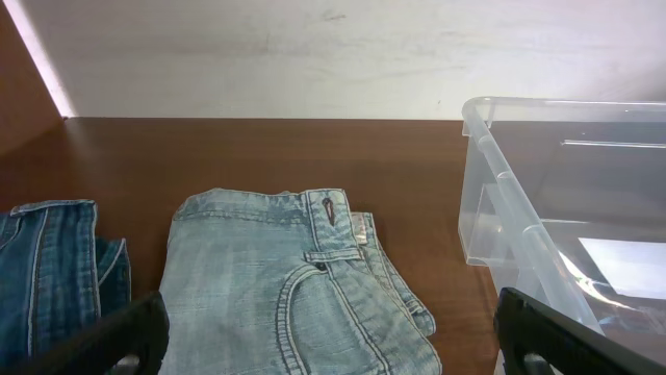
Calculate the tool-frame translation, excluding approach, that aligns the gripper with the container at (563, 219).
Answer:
250 mm to the right; 119 mm down
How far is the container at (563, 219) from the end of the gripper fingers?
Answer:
approx. 369 mm
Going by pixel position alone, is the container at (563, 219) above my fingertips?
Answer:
yes
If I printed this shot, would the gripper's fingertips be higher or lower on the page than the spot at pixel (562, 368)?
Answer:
higher
